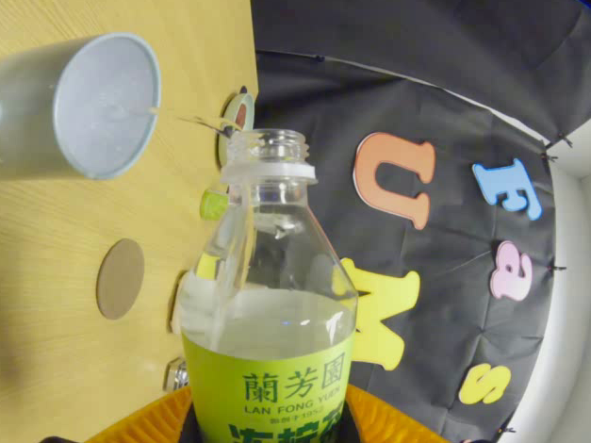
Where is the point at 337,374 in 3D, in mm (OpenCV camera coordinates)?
(15, 56, 86)

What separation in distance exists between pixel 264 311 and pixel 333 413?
5.5 centimetres

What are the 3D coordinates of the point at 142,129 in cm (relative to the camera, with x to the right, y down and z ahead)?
(-9.6, -7.2, 17.1)

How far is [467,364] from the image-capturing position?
0.807 meters

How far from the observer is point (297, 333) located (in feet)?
0.263

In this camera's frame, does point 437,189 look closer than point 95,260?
No

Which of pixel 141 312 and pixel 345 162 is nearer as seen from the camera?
pixel 141 312

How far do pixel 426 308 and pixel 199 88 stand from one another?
0.897m

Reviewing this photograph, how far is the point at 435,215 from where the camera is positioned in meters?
0.899

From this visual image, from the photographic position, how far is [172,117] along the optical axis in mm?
448

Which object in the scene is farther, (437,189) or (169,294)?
(437,189)

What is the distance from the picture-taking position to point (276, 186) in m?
0.100

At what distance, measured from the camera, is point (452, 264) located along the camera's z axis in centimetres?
87.5

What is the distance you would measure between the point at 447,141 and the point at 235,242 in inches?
42.78

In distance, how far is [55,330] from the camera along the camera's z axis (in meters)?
0.218

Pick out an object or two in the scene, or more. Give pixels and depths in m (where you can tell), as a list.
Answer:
- small green cap [214,204]
- pale grey mug [57,113]: 0.095 m
- round brown coaster [122,277]: 0.367 m
- clear bottle [268,333]

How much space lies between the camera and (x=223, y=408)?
0.078m
